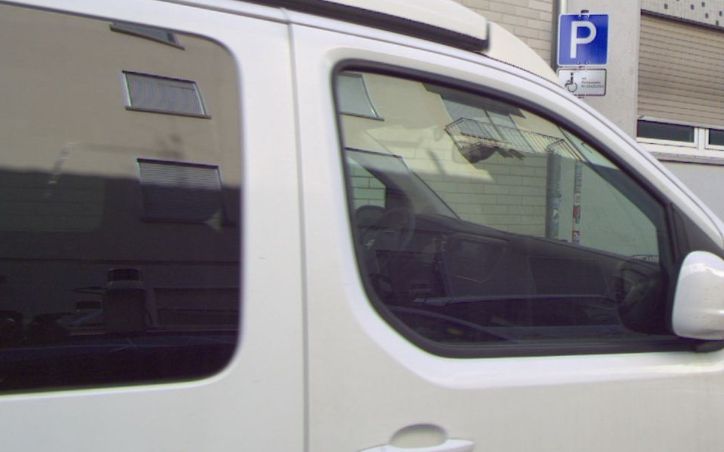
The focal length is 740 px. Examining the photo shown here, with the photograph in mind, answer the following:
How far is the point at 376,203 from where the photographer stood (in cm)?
141

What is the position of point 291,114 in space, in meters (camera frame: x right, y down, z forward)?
(-0.11, -0.17, 1.17)

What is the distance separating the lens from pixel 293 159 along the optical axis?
1320 mm

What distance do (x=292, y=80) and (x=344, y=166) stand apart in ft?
0.60

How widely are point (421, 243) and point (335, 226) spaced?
185 mm

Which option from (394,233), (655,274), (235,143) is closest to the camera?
(235,143)

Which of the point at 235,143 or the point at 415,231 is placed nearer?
the point at 235,143

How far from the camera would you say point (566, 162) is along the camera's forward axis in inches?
64.5

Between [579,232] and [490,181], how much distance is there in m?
0.27

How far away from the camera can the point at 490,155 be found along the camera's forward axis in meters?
1.54

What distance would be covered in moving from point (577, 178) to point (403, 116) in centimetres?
48

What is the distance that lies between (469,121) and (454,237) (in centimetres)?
24

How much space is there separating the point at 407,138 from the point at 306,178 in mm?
414

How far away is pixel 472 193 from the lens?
152 cm

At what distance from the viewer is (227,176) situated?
3.63 ft

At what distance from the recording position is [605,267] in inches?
66.0

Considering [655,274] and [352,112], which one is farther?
[655,274]

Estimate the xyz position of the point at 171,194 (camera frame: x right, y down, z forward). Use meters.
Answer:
(-0.30, -0.05, 1.26)

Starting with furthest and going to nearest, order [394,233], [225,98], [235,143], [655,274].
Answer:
1. [655,274]
2. [394,233]
3. [225,98]
4. [235,143]

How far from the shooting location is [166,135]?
1.38m

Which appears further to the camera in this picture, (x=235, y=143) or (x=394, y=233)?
(x=394, y=233)

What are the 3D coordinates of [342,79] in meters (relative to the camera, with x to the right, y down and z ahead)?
(-0.04, -0.28, 1.46)

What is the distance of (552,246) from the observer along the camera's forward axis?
157 cm
